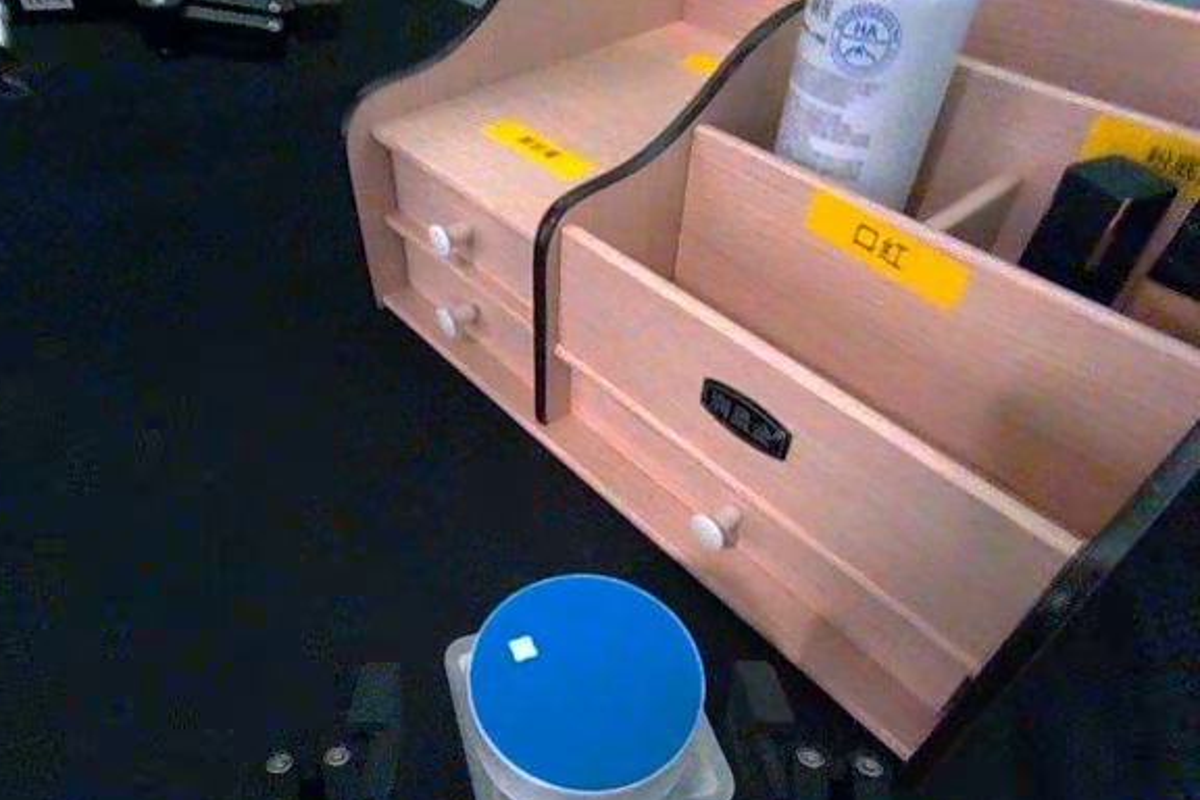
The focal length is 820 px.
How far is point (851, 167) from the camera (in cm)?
24.2
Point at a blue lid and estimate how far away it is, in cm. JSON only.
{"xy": [586, 692], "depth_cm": 18.7}
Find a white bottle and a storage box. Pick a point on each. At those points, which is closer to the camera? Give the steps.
White bottle: pixel (876, 55), depth ~ 22.0 cm
Storage box: pixel (867, 453), depth ~ 19.3 cm
Compare the depths: 19.3 < 22.0
Closer to the camera: storage box
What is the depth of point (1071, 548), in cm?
16.2
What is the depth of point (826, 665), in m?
0.24
